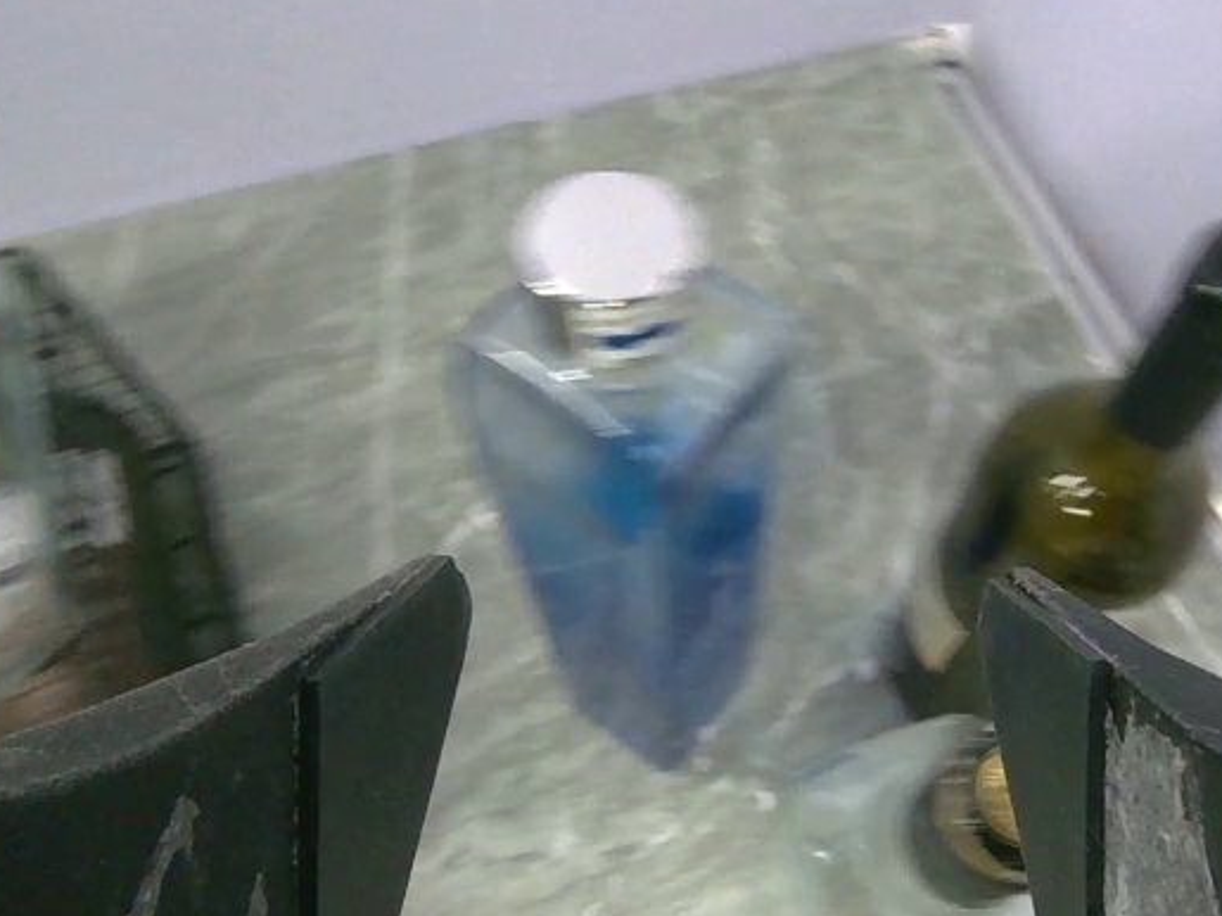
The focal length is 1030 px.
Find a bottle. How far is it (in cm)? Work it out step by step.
Pixel: (1083, 501)
Endpoints: (1027, 398), (1188, 559)
Span in pixels = √((1188 - 1027)² + (559 - 398)²) = 228 px
Actual span ≈ 6.6 cm
Depth = focal length · actual span / span in pixels = 1030 · 6.6 / 228 = 29.8 cm
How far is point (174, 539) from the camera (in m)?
0.456
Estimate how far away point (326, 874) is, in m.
0.104
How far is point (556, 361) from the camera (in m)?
0.212
